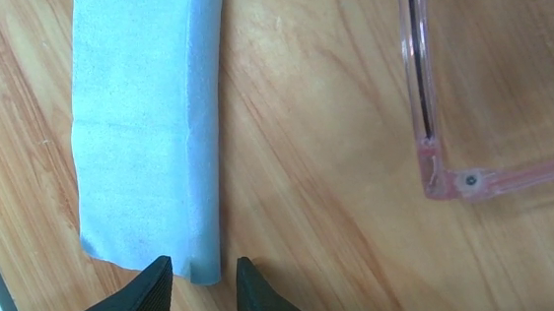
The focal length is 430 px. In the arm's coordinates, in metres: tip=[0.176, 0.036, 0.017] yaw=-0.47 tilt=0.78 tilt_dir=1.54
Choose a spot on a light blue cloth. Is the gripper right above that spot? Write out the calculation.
Light blue cloth: at (145, 23)
Spot straight below the gripper: (206, 266)
Gap right in the picture: about -0.024 m
Gap up in the picture: about 0.085 m
Picture right, in the arm's axes = (cos(yaw), sin(yaw)) = (cos(-0.47), sin(-0.47)) = (0.892, -0.453)
Picture up, in the arm's axes = (-sin(yaw), cos(yaw)) = (0.453, 0.892)
Move = gap right * picture right + gap up * picture up = -0.024 * (0.892, -0.453) + 0.085 * (0.453, 0.892) = (0.017, 0.087) m
Goal = tip + move = (0.176, 0.036) + (0.017, 0.087) = (0.193, 0.123) m
Distance to move = sqrt(0.017^2 + 0.087^2) = 0.089 m
Lined up (within 0.02 m)? 0.089 >= 0.02, so no
